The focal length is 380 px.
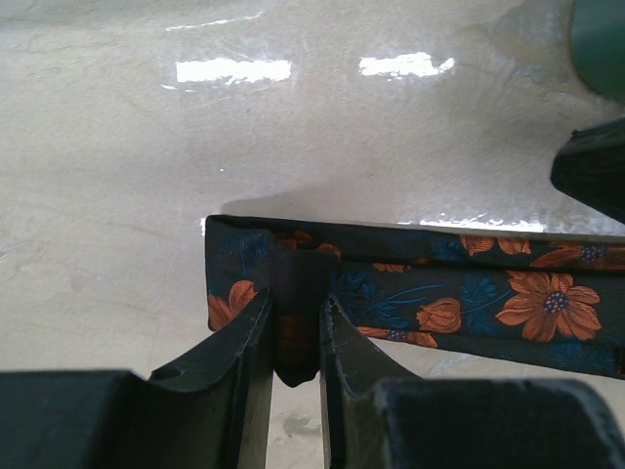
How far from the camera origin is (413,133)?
0.530ft

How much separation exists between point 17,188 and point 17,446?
0.673 ft

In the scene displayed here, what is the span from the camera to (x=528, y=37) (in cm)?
14.7

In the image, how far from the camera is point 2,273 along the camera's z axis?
0.202 meters

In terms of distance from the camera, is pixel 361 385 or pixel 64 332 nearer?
pixel 361 385

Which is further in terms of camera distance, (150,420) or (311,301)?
(311,301)

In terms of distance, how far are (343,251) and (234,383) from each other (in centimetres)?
10.1

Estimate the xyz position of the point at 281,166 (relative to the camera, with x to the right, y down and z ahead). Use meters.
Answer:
(-0.017, -0.032, 0.171)

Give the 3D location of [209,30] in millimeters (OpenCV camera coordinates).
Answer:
(-46, -86, 157)

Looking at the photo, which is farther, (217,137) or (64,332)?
(64,332)

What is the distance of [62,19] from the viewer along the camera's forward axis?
0.528 ft

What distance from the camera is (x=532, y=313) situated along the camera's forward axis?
0.165 meters

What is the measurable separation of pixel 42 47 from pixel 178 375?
17.2cm

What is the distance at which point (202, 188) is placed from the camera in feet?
0.581

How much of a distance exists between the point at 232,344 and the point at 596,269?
15.9 centimetres

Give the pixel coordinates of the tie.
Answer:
(439, 293)

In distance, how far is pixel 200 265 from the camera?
0.189m

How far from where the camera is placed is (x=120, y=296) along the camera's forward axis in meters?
0.199
